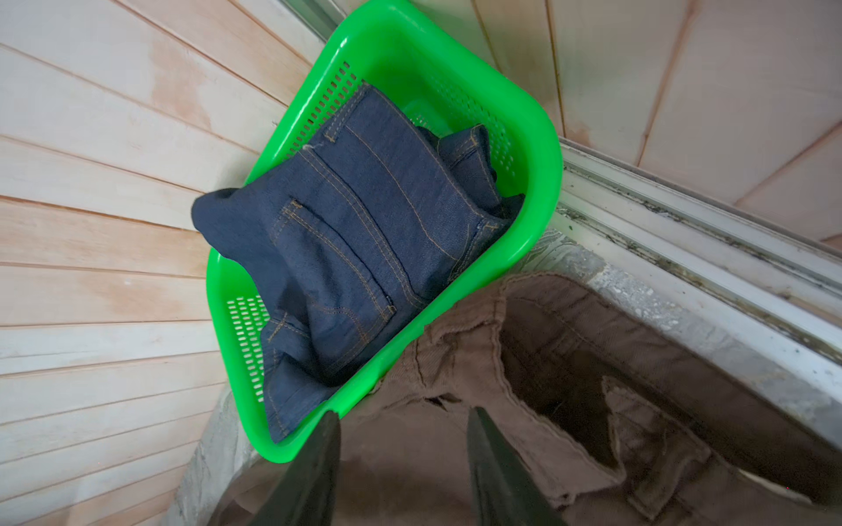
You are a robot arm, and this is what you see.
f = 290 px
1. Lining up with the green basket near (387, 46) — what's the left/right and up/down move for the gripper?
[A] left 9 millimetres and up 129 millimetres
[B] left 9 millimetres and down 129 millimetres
[A] left 9 millimetres and up 129 millimetres
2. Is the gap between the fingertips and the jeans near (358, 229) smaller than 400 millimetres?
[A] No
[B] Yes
[B] Yes
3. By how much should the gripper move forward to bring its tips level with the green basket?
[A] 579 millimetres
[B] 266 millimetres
[B] 266 millimetres
